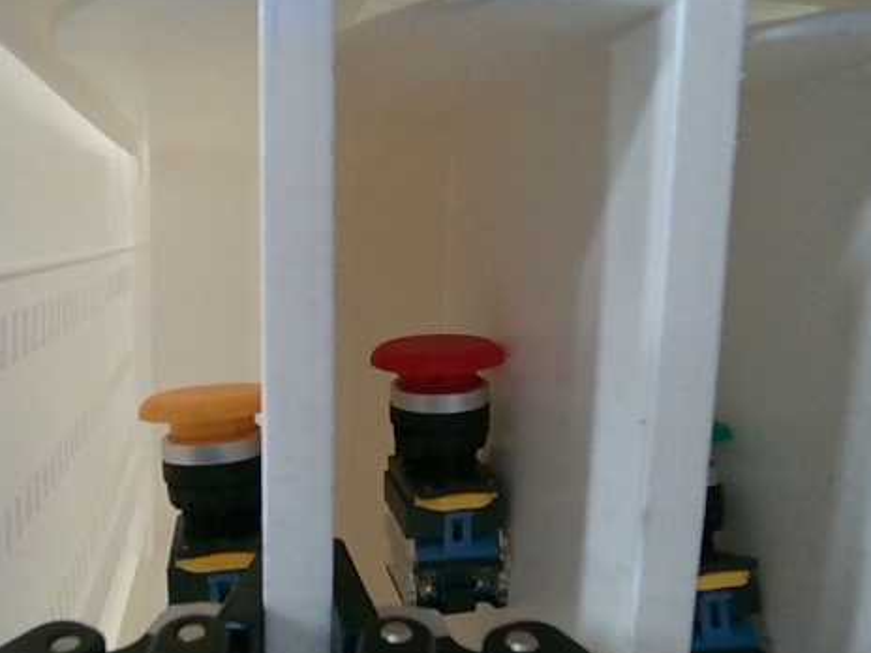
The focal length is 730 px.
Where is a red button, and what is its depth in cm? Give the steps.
Pixel: (434, 363)
Edges: (372, 364), (502, 364)
Apparent size = 502 - 372 = 130 px
Physical size ≈ 3.7 cm
Distance from the camera = focal length · physical size / apparent size = 730 · 3.7 / 130 = 20.8 cm
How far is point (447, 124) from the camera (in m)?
0.245
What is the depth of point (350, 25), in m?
0.157
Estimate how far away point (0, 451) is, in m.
0.174
